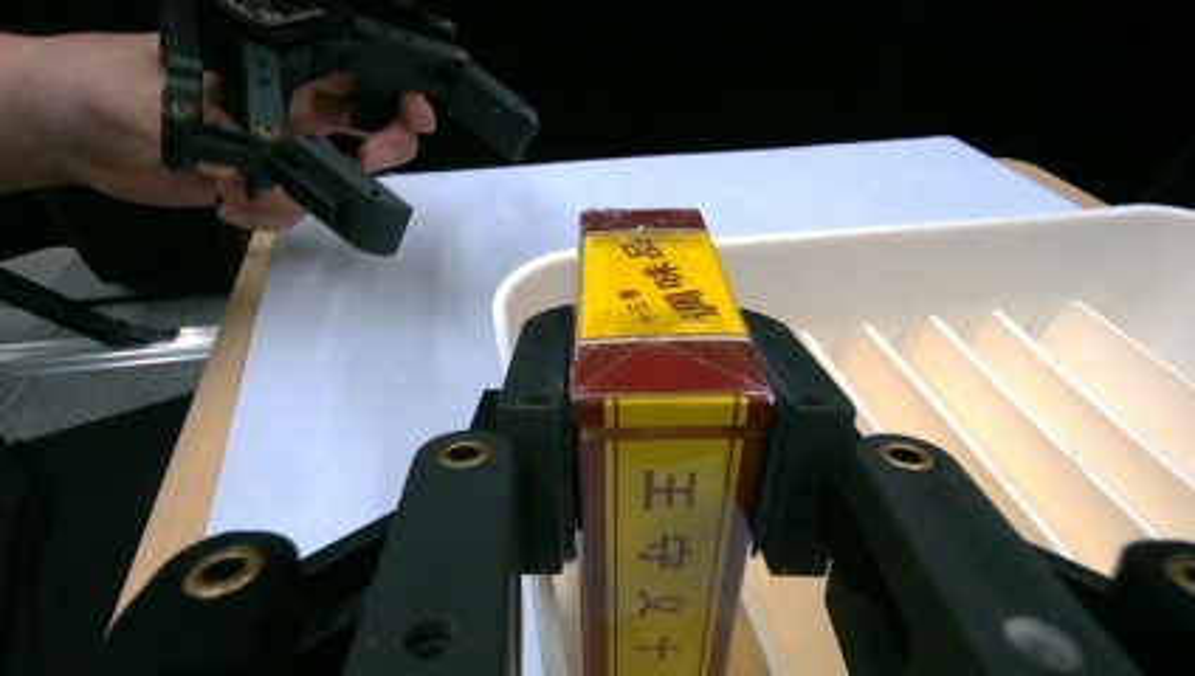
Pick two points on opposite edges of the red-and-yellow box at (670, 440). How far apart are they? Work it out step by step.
Physical size ~ 2.3 cm
Endpoints: (581, 440), (765, 440)
Size in the image = 765 - 581 = 184 px
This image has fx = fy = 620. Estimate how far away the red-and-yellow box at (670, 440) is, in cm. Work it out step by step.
Distance = focal length * physical size / size in the image = 620 * 2.3 / 184 = 7.8 cm
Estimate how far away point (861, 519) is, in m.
0.068
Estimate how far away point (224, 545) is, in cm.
6.1
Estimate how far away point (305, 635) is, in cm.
6.2
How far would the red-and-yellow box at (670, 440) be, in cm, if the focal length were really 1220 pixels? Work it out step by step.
Distance = focal length * physical size / size in the image = 1220 * 2.3 / 184 = 15.2 cm
